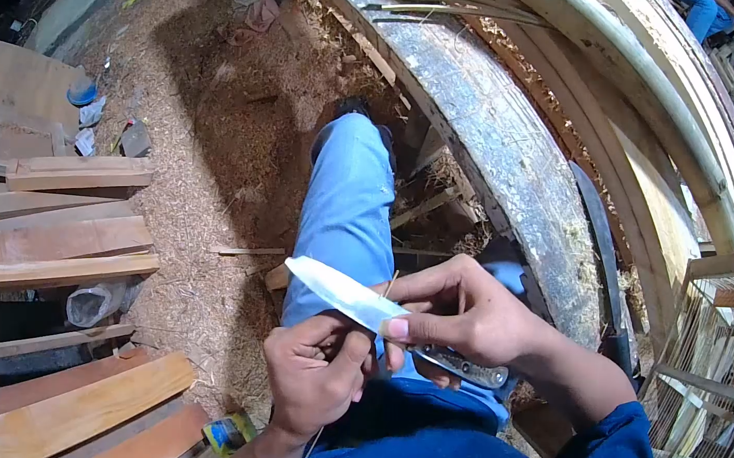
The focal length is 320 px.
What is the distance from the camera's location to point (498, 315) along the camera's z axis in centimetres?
20.4

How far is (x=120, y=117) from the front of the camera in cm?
101.9

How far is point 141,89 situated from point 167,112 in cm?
27.3

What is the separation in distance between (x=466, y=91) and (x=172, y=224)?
939 mm

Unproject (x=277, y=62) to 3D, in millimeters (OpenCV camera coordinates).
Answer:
(-310, -610, 1012)

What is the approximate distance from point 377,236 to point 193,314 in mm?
730

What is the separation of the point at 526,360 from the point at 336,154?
0.34m

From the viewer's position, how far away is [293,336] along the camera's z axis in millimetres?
216

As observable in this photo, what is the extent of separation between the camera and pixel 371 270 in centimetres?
41.9

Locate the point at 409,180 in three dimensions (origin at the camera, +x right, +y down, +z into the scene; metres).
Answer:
(0.115, -0.131, 0.856)

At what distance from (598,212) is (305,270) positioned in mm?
386

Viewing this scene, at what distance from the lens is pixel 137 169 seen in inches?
35.09

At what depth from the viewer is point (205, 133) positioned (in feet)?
3.20

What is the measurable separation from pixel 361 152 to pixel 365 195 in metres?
0.06

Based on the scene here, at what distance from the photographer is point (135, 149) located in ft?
3.02

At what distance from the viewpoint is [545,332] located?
219 mm

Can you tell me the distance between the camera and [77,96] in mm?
1038

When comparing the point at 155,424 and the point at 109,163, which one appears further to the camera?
the point at 109,163

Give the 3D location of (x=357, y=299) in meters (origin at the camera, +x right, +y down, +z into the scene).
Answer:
(-0.007, 0.050, 0.224)
